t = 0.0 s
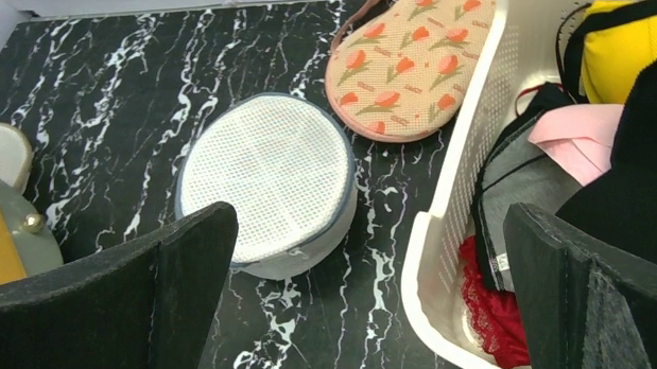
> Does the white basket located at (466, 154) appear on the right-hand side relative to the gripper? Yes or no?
yes
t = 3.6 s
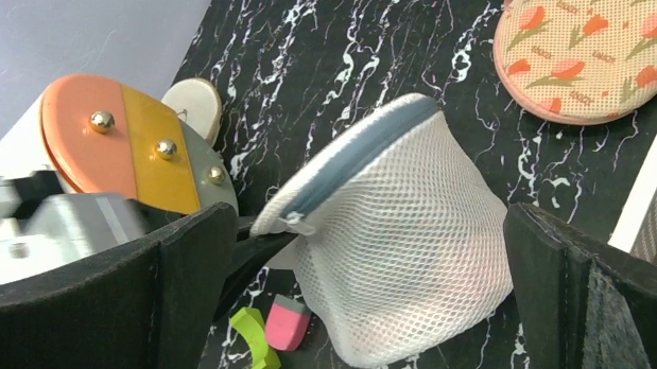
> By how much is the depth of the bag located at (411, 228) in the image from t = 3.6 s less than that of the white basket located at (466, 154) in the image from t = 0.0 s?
105 mm
